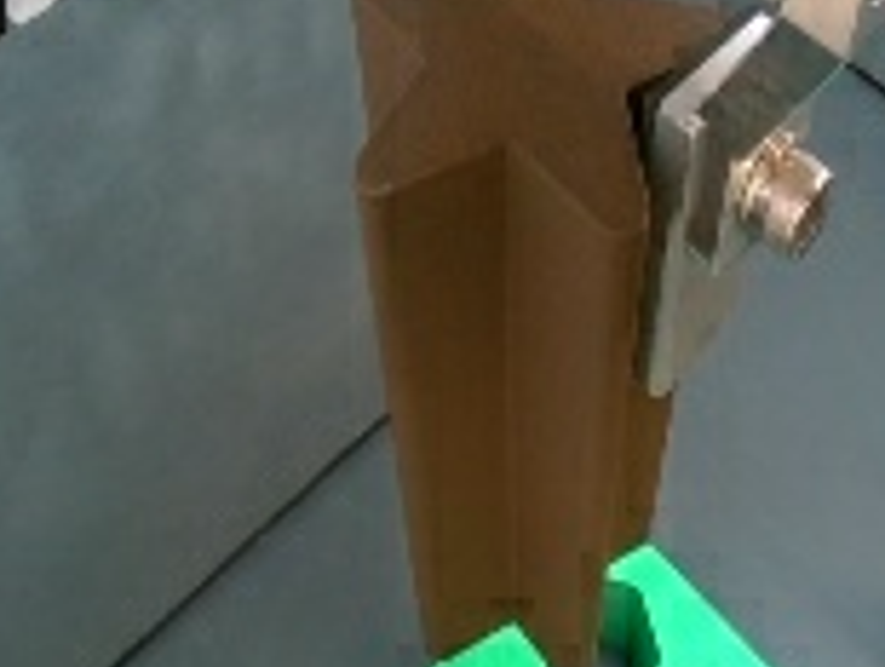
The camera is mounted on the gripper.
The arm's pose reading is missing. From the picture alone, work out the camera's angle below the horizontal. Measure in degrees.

48

